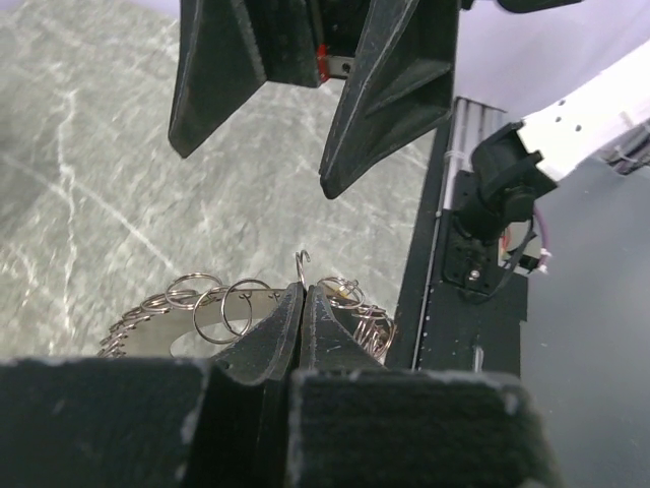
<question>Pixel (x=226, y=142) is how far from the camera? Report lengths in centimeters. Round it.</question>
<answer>55 centimeters</answer>
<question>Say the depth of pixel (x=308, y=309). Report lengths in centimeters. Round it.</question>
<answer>12 centimeters</answer>
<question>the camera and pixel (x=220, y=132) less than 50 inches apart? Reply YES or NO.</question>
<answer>YES</answer>
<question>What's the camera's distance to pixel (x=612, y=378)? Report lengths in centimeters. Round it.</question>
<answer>46 centimeters</answer>
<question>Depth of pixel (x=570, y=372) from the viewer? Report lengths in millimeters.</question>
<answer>451 millimeters</answer>
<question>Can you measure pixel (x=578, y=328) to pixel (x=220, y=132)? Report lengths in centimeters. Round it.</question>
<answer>53 centimeters</answer>
